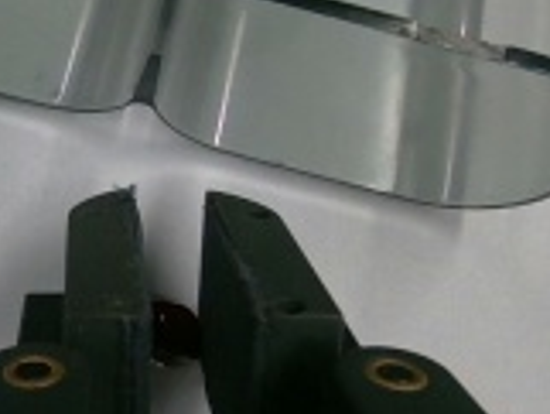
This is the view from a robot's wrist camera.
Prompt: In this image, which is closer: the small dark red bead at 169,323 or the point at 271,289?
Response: Of the small dark red bead at 169,323 and the point at 271,289, nearest the camera position is the point at 271,289.

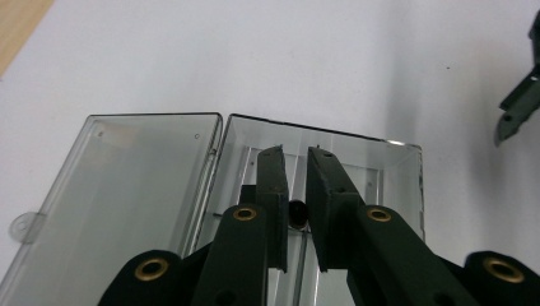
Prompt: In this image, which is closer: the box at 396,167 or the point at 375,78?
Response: Of the box at 396,167 and the point at 375,78, nearest the camera position is the box at 396,167.

